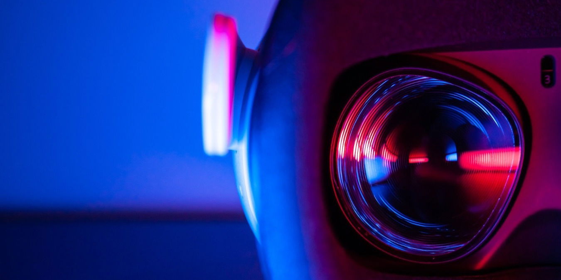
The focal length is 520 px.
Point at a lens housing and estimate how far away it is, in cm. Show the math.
Pixel: (426, 163)
Edge pixels: (409, 68), (442, 261)
Apparent span = sqrt((442 - 409)^2 + (261 - 68)^2) = 196 px
True span: about 5.0 cm
Depth = focal length * true span / apparent span = 520 * 5.0 / 196 = 13.3 cm
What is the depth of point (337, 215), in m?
0.123
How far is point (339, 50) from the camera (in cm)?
11.5
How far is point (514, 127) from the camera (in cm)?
12.2
